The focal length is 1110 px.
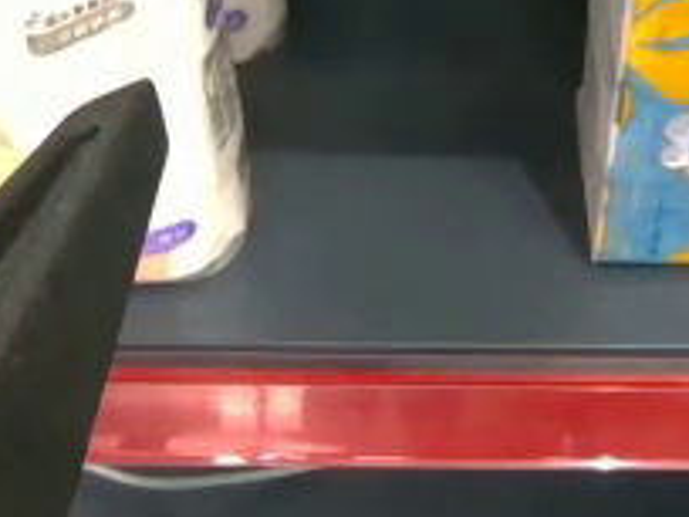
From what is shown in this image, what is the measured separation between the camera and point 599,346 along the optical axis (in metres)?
0.400

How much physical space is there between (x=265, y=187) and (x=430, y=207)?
0.223ft

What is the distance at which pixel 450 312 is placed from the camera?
415mm

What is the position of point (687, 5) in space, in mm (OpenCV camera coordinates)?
(100, -74, 311)

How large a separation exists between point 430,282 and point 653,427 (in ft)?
0.323

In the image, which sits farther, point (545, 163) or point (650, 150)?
point (545, 163)

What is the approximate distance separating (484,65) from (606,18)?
0.420 ft

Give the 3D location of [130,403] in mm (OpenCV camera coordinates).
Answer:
(-75, 51, 418)

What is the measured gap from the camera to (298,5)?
521 mm

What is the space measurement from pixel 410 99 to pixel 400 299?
0.341 ft

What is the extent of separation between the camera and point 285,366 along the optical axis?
41.0cm

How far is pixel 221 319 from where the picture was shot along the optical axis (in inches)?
16.62

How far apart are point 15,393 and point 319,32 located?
43.1 centimetres

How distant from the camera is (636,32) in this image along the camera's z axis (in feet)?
1.051

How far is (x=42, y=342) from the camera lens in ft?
0.327

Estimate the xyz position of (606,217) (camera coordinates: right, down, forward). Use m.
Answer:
(0.095, -0.015, 0.392)

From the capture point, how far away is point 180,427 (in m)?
0.420

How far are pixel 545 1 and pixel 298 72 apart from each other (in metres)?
0.123

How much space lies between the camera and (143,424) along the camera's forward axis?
0.420m
